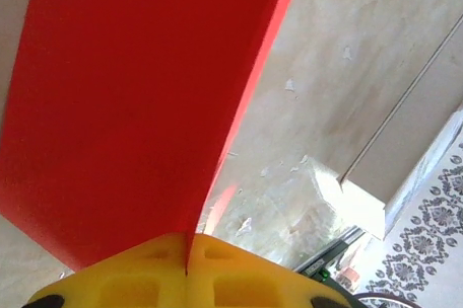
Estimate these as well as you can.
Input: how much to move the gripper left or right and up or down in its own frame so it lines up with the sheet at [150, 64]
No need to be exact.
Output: left by 1 centimeter / up by 4 centimeters
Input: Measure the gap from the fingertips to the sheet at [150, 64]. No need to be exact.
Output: approx. 4 centimeters
